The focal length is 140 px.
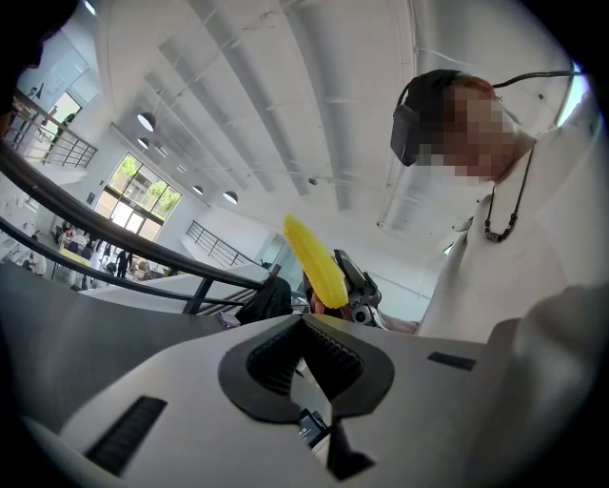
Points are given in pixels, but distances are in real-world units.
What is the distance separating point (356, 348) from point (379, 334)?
0.02m

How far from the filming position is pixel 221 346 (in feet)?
0.20

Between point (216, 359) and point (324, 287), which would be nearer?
point (216, 359)

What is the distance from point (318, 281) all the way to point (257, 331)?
0.12m

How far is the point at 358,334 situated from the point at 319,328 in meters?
0.03

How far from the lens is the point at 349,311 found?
25.5 cm

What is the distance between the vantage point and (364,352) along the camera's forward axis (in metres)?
0.06

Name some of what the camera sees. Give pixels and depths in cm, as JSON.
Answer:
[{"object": "corn cob", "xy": [315, 260], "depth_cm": 19.4}]

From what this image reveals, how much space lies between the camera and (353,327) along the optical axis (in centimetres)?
8.8

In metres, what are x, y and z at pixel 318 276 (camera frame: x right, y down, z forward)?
(0.019, 0.043, 0.191)

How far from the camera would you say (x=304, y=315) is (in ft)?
0.34

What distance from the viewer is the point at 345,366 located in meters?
0.06

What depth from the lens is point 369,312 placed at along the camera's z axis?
0.787 feet

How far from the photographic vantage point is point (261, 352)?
0.07 meters

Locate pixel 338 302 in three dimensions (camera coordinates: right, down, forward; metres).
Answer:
(0.046, 0.078, 0.184)

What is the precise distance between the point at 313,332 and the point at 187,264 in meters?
0.79
